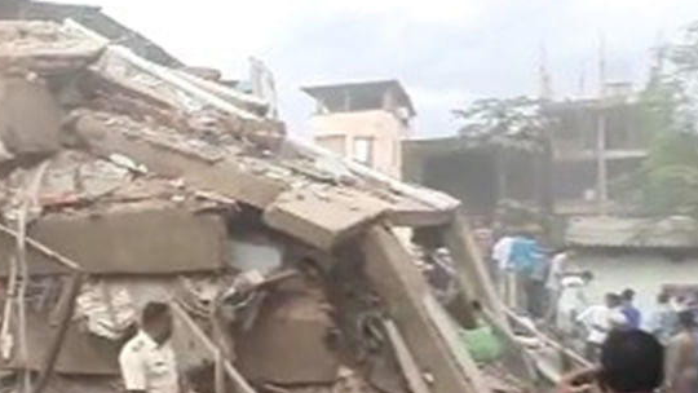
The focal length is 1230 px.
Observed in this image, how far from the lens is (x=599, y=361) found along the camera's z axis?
3736mm

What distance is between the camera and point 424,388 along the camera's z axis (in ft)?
24.0

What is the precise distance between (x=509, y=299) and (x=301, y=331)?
7339 millimetres

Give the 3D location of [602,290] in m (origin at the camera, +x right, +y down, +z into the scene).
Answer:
(3.59, 1.36, 18.28)

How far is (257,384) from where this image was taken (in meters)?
7.30

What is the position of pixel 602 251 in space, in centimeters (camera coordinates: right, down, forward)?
(360, 81, 1839)

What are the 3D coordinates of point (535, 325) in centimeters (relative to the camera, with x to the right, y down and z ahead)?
(174, 122, 1197)

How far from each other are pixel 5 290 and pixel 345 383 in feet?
7.63

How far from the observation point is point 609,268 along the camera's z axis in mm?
18437

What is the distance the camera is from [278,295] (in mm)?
7396

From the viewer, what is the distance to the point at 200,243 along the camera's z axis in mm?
7384

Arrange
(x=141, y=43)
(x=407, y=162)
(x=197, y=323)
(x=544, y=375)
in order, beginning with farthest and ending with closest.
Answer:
(x=407, y=162) > (x=141, y=43) > (x=544, y=375) > (x=197, y=323)

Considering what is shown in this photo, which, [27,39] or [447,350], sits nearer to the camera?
[447,350]

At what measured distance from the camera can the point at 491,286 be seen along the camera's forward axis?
391 inches

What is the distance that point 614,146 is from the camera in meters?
33.3

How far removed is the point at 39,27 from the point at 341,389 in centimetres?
493

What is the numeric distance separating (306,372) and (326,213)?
3.11 ft

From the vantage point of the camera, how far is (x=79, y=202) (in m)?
7.85

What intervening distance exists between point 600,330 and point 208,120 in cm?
549

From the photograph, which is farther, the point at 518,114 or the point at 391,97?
the point at 391,97

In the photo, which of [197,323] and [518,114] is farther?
[518,114]

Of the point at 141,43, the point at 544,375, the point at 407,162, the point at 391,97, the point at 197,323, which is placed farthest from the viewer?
the point at 391,97

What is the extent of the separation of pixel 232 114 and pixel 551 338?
12.2 feet
